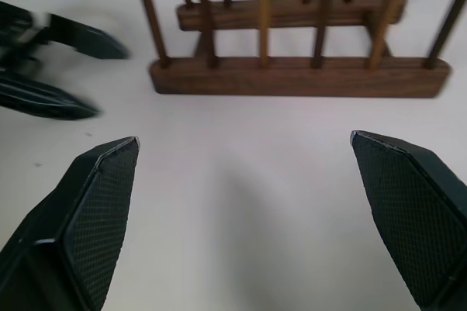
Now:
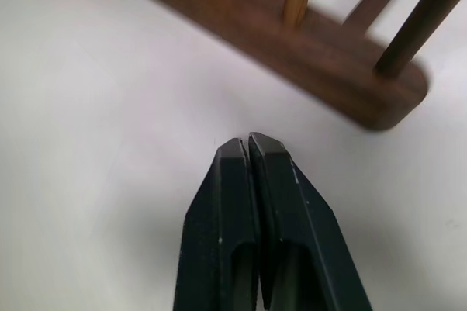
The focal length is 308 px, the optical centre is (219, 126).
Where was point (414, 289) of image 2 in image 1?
out of view
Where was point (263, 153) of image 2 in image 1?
on the gripper
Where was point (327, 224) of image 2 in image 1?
on the gripper
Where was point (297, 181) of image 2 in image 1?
on the gripper
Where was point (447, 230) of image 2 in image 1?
out of view
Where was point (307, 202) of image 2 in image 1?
on the gripper
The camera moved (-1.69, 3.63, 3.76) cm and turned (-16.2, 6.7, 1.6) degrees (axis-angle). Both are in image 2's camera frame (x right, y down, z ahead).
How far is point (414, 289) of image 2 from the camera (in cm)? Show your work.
In image 1: out of view, so can't triangulate
Depth by eye ≈ 8.7 cm
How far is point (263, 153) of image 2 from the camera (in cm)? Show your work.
In image 1: it moves with the camera, so can't triangulate
Depth by eye ≈ 7.7 cm
